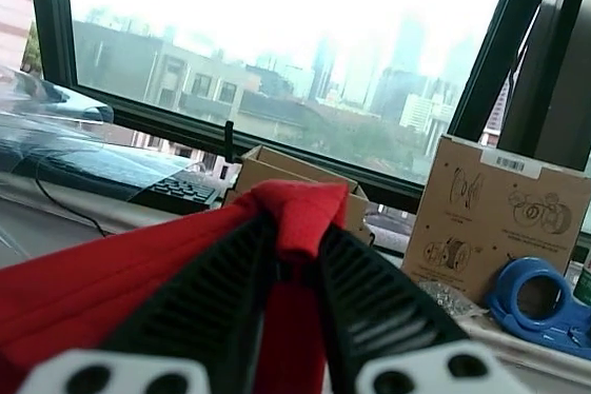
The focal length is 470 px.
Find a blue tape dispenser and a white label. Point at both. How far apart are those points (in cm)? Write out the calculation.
Blue tape dispenser: pixel (567, 315), depth ≈ 53.1 cm
White label: pixel (523, 166), depth ≈ 55.4 cm
Difference across the image ≈ 16.9 cm
Depth difference = 55.4 - 53.1 = 2.3 cm
Straight-line distance = √(difference across the image² + depth difference²) = √(16.9² + 2.3²) = 17.1 cm
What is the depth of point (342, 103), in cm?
83.9
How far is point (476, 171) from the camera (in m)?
0.56
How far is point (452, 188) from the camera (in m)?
0.56
